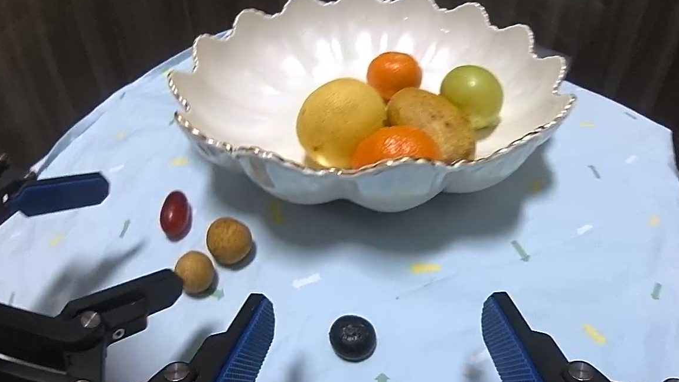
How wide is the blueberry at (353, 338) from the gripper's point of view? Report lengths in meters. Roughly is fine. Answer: Approx. 0.02 m
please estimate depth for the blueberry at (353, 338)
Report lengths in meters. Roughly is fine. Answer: Approx. 0.15 m
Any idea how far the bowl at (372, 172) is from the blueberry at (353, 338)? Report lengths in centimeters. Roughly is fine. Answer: Approx. 7 cm
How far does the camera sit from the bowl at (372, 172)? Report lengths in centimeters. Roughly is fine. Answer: Approx. 15 cm
